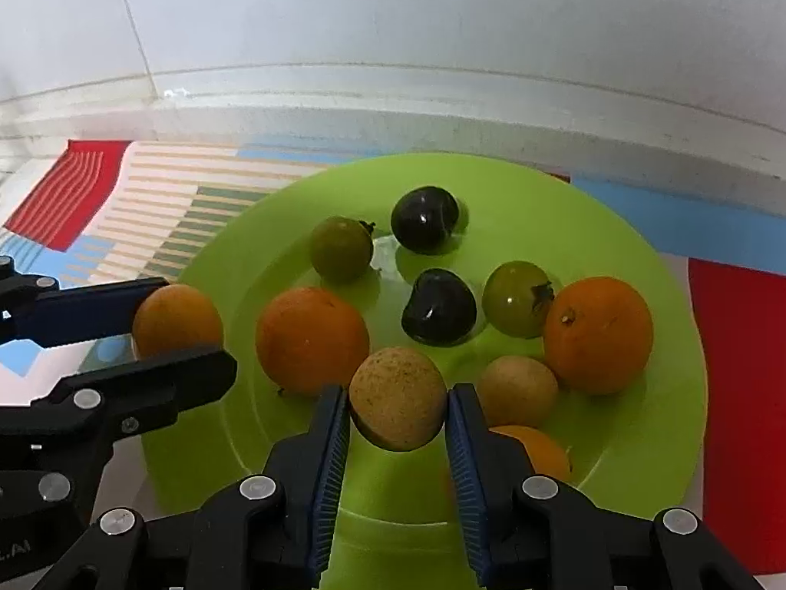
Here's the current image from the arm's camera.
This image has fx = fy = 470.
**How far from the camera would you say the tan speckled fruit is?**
0.108 m

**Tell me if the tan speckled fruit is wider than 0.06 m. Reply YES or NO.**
NO

